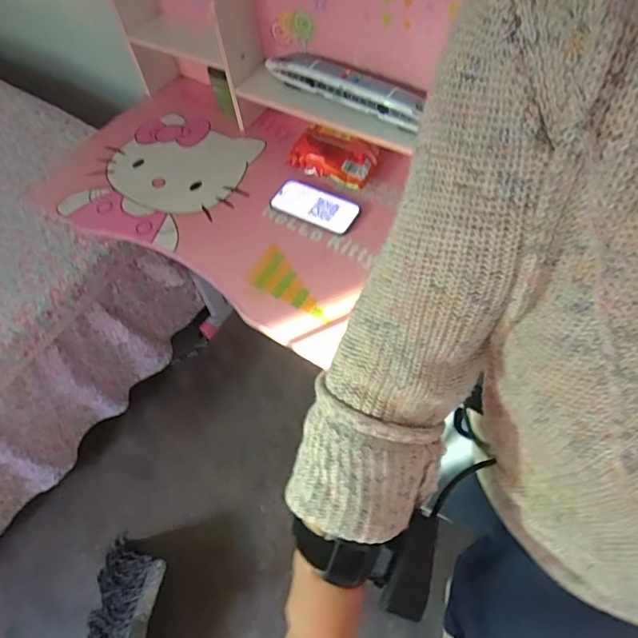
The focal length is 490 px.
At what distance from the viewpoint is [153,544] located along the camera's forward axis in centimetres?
120.2

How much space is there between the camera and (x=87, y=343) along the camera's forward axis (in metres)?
1.151

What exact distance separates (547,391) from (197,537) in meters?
1.161

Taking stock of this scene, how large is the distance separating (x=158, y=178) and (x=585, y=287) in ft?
3.064

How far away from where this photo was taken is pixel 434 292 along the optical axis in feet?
0.818

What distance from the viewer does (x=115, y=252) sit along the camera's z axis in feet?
3.653

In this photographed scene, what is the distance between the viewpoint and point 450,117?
20.9cm

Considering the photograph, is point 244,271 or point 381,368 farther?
point 244,271

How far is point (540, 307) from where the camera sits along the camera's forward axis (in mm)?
233

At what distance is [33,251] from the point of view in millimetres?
1093

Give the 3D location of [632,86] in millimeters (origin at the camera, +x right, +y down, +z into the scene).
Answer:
(101, -75, 158)

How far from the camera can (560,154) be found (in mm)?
176

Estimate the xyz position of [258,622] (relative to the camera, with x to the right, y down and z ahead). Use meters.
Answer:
(-0.133, 0.669, 1.085)

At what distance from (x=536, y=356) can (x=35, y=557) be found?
136.3cm

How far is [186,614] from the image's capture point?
3.585 feet

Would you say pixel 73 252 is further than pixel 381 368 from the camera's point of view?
Yes

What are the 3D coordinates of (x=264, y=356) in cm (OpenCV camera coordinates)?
(-16.5, 11.4, 148.1)

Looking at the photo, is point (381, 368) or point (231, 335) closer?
point (381, 368)

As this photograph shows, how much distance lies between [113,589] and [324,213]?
97.1 centimetres

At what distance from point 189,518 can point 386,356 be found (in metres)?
1.109

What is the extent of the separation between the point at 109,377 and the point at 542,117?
1.250 metres

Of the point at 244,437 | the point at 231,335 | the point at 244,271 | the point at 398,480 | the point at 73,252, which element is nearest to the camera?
the point at 398,480

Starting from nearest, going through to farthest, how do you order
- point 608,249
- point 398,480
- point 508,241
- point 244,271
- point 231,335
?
point 608,249 → point 508,241 → point 398,480 → point 244,271 → point 231,335
